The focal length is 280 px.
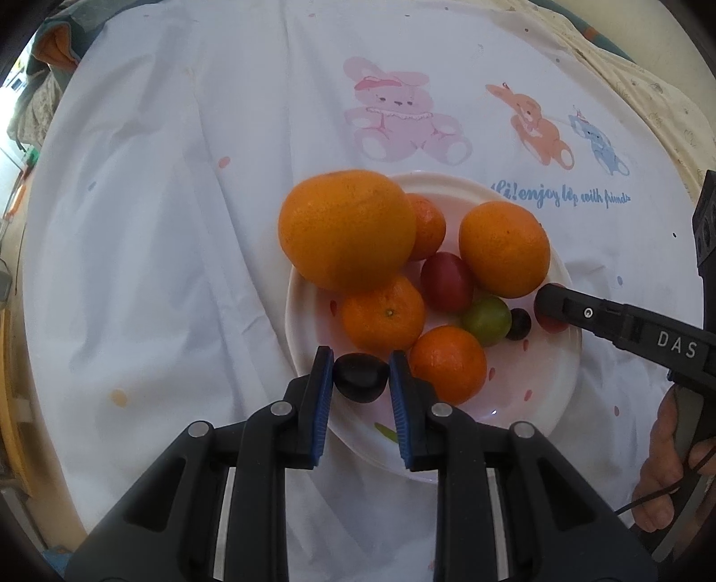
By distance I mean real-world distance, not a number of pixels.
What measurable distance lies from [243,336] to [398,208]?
101 mm

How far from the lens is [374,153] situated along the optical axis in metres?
0.198

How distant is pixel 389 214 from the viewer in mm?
109

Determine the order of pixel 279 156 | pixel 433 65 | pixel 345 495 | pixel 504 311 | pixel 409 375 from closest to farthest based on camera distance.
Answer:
pixel 409 375
pixel 345 495
pixel 504 311
pixel 279 156
pixel 433 65

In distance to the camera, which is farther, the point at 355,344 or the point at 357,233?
the point at 355,344

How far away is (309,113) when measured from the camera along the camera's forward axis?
19.3cm

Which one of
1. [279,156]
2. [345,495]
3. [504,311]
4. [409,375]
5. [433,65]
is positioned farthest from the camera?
[433,65]

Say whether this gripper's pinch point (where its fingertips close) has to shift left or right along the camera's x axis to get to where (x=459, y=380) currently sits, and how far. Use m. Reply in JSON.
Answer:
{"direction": "right", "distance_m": 0.050}

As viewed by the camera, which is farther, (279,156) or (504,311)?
(279,156)

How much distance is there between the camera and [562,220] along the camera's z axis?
0.198m

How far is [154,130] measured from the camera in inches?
6.42

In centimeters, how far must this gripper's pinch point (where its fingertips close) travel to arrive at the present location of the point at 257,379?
5.4

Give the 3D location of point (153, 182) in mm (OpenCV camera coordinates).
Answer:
(-148, -76, 147)

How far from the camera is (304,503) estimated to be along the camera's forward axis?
11.2 cm

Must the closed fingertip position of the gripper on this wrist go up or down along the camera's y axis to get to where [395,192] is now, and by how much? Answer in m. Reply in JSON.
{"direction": "up", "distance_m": 0.075}

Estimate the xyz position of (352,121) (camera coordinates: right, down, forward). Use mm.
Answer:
(-6, -141, 204)

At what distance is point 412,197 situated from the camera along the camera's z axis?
0.501 feet

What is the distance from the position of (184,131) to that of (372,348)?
220mm

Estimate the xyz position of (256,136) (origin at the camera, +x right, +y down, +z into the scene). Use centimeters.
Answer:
(-7.9, -11.6, 17.9)

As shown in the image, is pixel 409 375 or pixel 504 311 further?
pixel 504 311

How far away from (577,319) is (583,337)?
73mm

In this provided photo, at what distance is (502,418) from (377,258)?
0.129 metres

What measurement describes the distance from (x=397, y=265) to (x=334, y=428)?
0.081 metres

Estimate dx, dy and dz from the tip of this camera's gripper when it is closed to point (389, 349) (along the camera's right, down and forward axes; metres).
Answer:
(0.016, -0.003, 0.006)

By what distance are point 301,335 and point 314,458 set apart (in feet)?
0.244

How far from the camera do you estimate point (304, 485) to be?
11.6cm

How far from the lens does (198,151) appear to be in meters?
0.163
